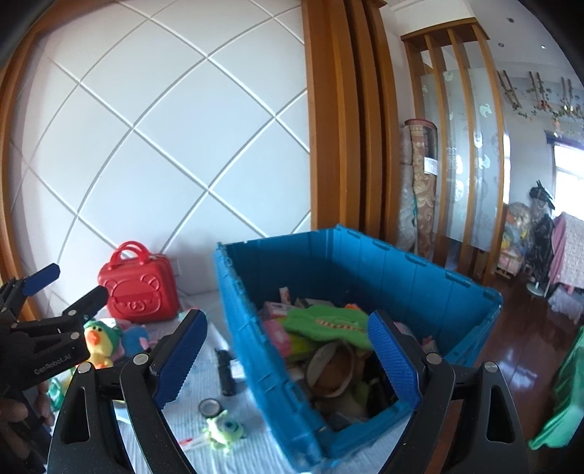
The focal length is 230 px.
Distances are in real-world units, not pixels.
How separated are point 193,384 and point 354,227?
34.00 inches

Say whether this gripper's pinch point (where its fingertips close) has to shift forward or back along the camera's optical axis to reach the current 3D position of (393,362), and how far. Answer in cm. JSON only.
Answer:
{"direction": "back", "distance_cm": 5.0}

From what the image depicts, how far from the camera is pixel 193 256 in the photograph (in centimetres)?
86.9

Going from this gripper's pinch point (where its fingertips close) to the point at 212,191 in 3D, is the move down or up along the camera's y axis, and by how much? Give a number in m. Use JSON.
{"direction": "up", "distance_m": 0.262}

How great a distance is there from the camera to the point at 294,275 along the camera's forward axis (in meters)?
0.708

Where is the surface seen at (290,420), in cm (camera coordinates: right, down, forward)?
(0.3, 14.5, 14.9)

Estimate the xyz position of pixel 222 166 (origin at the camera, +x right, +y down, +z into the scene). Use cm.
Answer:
(-25.5, -32.4, 81.5)

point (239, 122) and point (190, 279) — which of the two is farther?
point (190, 279)

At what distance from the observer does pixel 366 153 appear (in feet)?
2.978

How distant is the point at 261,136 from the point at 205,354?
822 millimetres

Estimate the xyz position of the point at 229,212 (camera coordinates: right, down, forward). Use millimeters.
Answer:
(-236, -147, 880)

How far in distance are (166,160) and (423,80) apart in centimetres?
168.9

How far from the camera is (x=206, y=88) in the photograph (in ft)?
2.233

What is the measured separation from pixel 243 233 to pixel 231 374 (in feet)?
1.924

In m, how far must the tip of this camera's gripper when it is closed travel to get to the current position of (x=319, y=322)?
0.298

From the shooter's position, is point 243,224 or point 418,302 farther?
point 243,224

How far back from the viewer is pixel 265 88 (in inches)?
30.33

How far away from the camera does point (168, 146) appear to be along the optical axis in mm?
703

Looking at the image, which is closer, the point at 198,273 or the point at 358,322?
the point at 358,322

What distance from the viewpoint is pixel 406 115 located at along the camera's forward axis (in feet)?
3.673

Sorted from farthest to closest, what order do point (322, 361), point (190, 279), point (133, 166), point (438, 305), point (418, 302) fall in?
point (190, 279) → point (133, 166) → point (418, 302) → point (438, 305) → point (322, 361)

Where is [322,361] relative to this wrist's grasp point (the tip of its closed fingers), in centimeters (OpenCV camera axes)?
(5.5, 14.3, 19.5)

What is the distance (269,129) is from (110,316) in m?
0.966

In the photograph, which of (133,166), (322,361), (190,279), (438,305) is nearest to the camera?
(322,361)

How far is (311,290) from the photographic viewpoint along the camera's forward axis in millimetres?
748

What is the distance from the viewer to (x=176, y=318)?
72.0 cm

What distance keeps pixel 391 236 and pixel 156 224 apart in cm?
111.3
